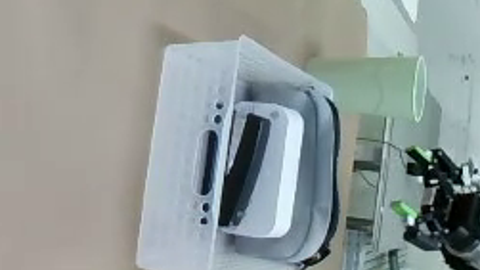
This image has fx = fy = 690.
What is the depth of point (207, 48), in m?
0.577
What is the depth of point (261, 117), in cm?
65.6
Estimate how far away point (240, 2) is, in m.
0.731
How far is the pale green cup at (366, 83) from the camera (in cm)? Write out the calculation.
Physical span ≈ 7.6 cm
Opposite edges: (366, 58), (366, 113)
Span in pixels = 113 - 58 = 55 px
Distance = focal length · physical span / span in pixels = 690 · 7.6 / 55 = 95.3 cm
